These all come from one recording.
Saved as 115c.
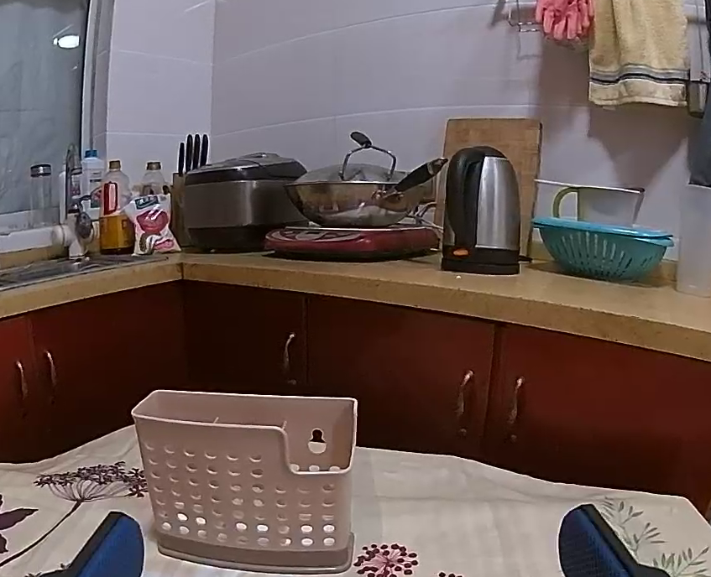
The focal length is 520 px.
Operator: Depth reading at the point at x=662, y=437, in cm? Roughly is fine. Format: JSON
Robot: {"value_cm": 60}
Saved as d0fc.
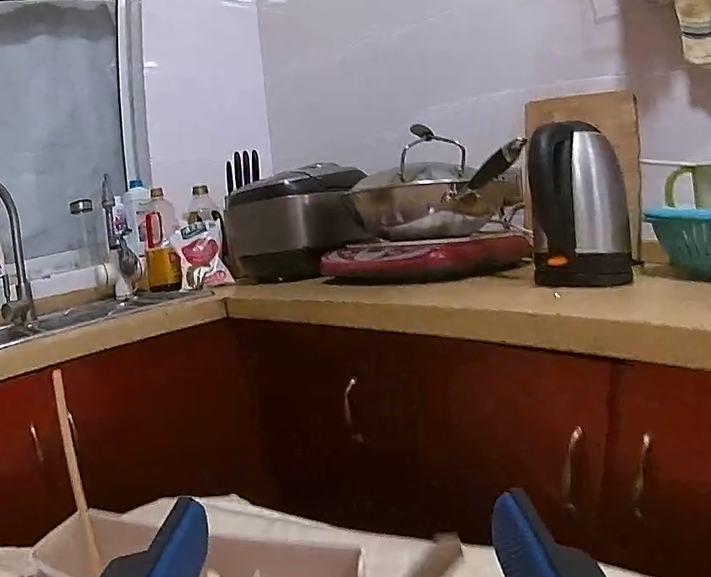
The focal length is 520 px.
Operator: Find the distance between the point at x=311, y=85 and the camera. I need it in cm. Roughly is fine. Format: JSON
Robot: {"value_cm": 154}
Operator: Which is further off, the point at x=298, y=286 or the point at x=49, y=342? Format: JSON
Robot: {"value": "point at x=298, y=286"}
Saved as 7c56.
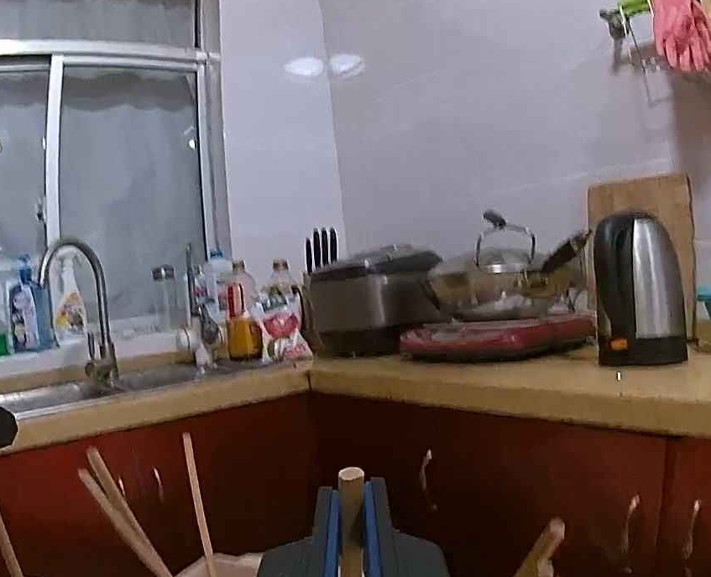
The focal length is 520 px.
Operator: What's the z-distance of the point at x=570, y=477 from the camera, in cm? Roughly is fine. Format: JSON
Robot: {"value_cm": 57}
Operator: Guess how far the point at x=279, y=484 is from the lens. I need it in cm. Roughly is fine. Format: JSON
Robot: {"value_cm": 97}
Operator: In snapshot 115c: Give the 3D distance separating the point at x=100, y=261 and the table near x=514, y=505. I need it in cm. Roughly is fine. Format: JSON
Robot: {"value_cm": 109}
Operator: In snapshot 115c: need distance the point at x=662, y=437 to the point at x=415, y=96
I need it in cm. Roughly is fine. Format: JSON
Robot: {"value_cm": 108}
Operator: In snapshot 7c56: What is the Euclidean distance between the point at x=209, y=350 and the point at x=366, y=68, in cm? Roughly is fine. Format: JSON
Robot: {"value_cm": 111}
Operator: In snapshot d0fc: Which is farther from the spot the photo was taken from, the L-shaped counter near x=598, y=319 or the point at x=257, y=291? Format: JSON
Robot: {"value": "point at x=257, y=291"}
